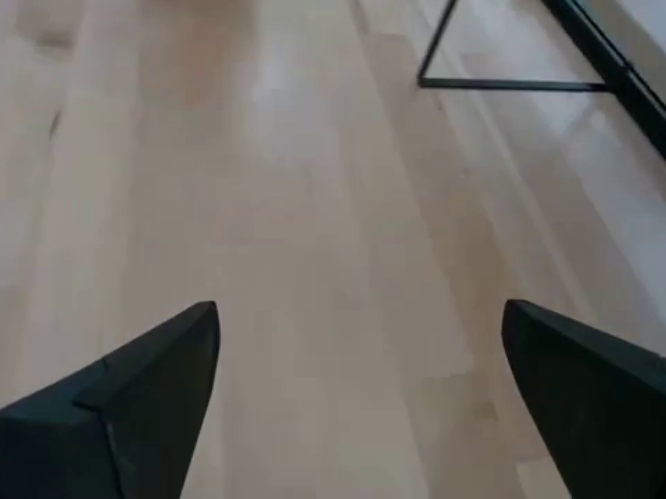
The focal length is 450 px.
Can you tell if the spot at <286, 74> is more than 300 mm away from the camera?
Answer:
Yes
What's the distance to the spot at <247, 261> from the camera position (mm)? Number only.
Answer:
264
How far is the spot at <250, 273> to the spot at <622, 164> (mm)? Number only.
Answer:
325
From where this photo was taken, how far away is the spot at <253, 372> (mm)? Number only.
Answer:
228
